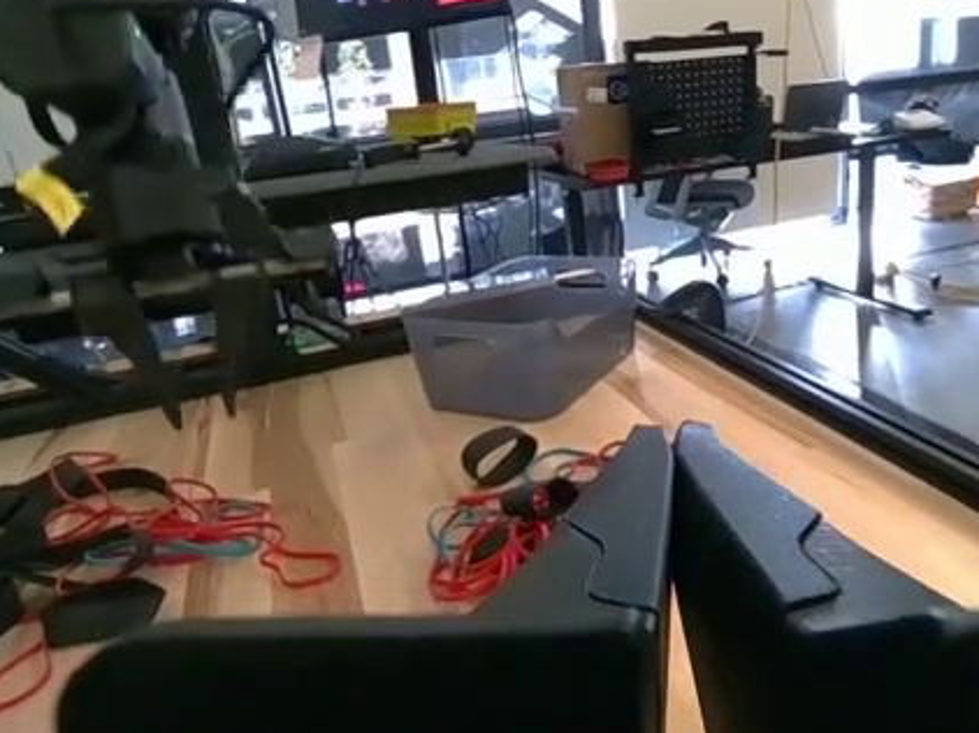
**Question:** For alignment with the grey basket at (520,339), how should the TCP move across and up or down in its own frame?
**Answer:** Left 2.8 inches, down 5.6 inches

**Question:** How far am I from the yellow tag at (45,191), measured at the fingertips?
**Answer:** Around 15.5 inches

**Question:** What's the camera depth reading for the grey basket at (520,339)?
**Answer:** Around 21.6 inches

